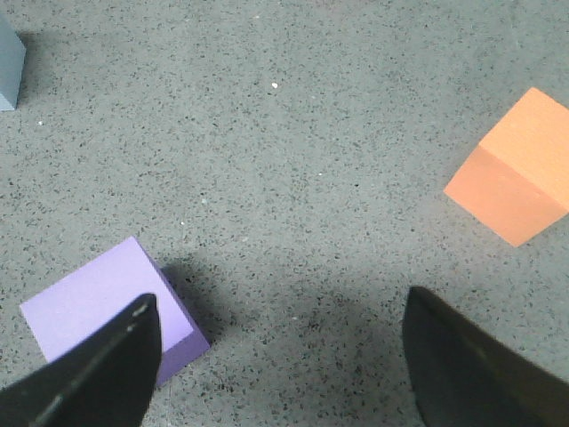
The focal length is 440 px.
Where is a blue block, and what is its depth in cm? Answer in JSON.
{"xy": [12, 51], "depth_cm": 33.2}
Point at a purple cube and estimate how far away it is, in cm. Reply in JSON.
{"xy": [74, 307], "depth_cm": 21.1}
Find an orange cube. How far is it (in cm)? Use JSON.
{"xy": [512, 181], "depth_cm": 25.4}
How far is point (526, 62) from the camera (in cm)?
36.2
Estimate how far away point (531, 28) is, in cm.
37.8
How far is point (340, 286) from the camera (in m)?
0.280
